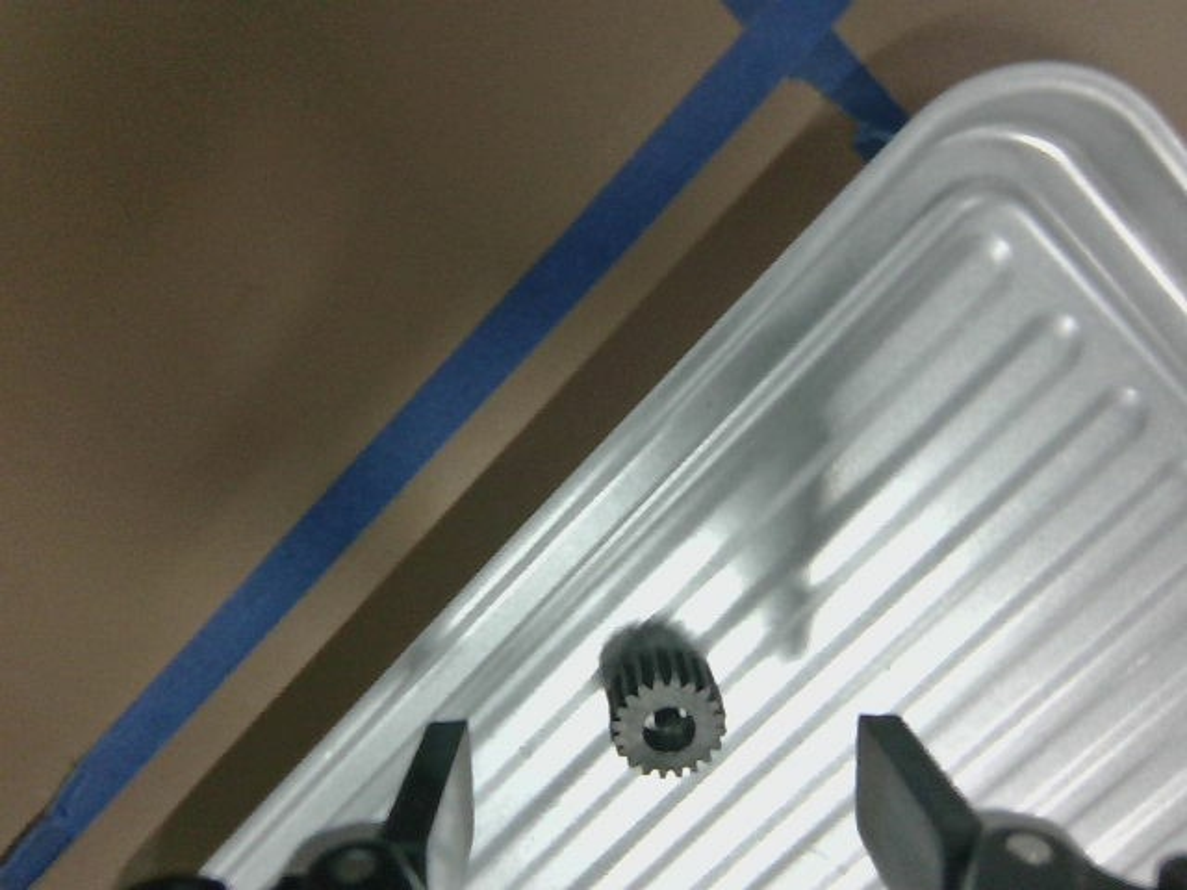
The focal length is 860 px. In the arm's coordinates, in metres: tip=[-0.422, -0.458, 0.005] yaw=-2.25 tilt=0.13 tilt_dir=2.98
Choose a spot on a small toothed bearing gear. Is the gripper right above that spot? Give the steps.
Small toothed bearing gear: pixel (661, 686)
Going straight down, the gripper lands at: (660, 755)
Gap right in the image ≈ 0.000 m
Gap up in the image ≈ 0.016 m
Image right, in the arm's axes = (cos(yaw), sin(yaw)) = (cos(-2.25), sin(-2.25)) = (-0.628, -0.778)
Image up, in the arm's axes = (-sin(yaw), cos(yaw)) = (0.778, -0.628)
Move = gap right × image right + gap up × image up = 0.000 × (-0.628, -0.778) + 0.016 × (0.778, -0.628) = (0.012, -0.010) m
New position = tip + move = (-0.422, -0.458) + (0.012, -0.010) = (-0.410, -0.468) m
Distance to move = √(0.012² + (-0.010)²) = 0.016 m
Lined up (within 0.02 m)? 0.016 < 0.02, so yes
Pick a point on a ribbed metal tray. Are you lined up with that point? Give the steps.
Ribbed metal tray: pixel (900, 492)
Going straight down, the gripper lands at: (660, 755)
Gap right in the image ≈ 0.046 m
Gap up in the image ≈ 0.047 m
Image right, in the arm's axes = (cos(yaw), sin(yaw)) = (cos(-2.25), sin(-2.25)) = (-0.628, -0.778)
Image up, in the arm's axes = (-sin(yaw), cos(yaw)) = (0.778, -0.628)
Move = gap right × image right + gap up × image up = 0.046 × (-0.628, -0.778) + 0.047 × (0.778, -0.628) = (0.008, -0.065) m
New position = tip + move = (-0.422, -0.458) + (0.008, -0.065) = (-0.414, -0.523) m
Distance to move = √(0.008² + (-0.065)²) = 0.065 m
Lined up (within 0.02 m)? 0.065 ≥ 0.02, so no
